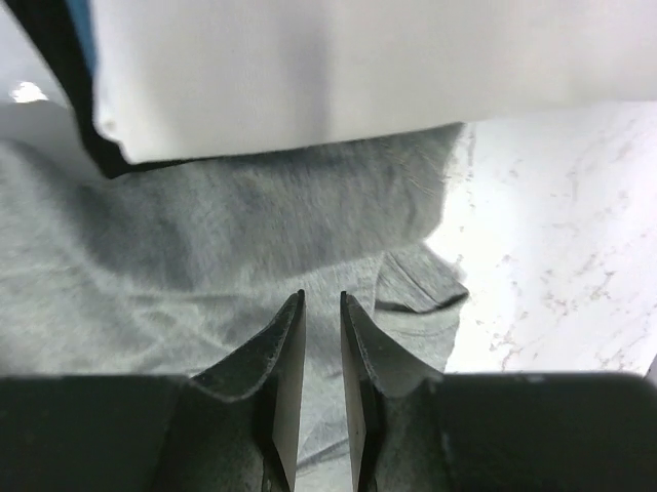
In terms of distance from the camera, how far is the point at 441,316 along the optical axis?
0.226 m

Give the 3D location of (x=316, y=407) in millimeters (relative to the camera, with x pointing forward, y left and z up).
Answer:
(249, 6, -100)

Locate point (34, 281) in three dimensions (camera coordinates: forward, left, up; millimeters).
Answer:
(153, 112, -13)

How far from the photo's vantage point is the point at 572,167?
0.200 meters

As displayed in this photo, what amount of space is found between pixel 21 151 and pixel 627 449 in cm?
16.2

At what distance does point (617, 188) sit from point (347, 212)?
0.171m

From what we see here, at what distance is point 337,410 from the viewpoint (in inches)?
9.99

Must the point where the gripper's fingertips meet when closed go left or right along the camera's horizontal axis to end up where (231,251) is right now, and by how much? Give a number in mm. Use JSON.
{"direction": "left", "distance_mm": 33}

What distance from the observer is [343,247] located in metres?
0.146

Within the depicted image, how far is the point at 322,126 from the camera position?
9.4 centimetres

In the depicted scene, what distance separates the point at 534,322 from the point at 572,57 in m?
0.216

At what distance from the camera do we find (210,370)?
0.080 meters

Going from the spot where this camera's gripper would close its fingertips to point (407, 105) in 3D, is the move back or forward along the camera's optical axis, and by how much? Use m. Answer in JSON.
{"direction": "back", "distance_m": 0.056}

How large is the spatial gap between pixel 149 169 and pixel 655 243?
298mm

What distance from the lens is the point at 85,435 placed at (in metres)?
0.031

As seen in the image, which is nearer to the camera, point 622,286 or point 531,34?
point 531,34

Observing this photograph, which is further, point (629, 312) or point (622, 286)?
point (629, 312)

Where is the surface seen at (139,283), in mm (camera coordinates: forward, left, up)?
(157, 73, -14)

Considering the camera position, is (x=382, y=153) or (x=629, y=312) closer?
(x=382, y=153)

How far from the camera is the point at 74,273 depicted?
15.5cm

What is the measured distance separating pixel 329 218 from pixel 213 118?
0.206ft

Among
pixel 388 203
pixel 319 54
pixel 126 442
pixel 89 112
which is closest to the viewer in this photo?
pixel 126 442

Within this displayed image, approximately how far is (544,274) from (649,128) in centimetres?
9.2

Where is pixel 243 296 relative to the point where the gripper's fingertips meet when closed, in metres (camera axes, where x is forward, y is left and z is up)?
(0.026, 0.034, -0.001)

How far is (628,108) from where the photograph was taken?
0.188 meters

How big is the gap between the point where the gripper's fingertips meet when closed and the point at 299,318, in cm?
3.0

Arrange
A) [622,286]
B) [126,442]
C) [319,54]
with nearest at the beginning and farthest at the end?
[126,442] → [319,54] → [622,286]
